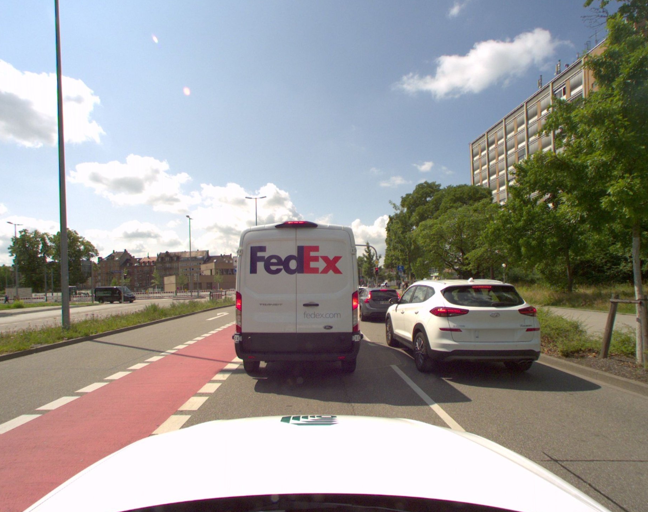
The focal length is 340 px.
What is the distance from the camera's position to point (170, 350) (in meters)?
7.97

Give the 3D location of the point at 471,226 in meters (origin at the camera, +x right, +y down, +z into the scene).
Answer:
(11.99, -2.32, 29.19)

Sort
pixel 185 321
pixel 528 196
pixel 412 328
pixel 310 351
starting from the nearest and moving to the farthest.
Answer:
pixel 310 351
pixel 412 328
pixel 185 321
pixel 528 196

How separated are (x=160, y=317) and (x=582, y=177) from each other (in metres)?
15.4

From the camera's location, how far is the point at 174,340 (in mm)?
9558

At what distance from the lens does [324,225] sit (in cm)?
551

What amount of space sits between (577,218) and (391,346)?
455 centimetres

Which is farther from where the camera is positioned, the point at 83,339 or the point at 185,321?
the point at 185,321

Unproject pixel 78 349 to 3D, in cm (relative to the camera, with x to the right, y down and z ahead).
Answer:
(-612, 228, 801)

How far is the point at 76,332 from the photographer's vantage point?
967 centimetres

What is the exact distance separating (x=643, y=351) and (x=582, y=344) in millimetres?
1651

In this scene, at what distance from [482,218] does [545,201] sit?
473 inches

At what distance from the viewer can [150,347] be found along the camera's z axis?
8.30m

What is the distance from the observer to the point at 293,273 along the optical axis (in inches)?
208

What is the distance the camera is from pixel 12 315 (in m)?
21.1

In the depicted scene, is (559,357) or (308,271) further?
(559,357)

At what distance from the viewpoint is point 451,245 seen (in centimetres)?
3098

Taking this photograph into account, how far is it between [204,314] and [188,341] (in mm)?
9078

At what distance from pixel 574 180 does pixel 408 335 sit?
3.95 metres

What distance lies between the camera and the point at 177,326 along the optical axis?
1272 centimetres

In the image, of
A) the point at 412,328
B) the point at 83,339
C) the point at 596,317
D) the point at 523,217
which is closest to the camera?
the point at 412,328

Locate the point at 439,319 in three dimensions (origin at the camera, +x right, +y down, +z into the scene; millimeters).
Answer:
(1861, 1033, 5655)
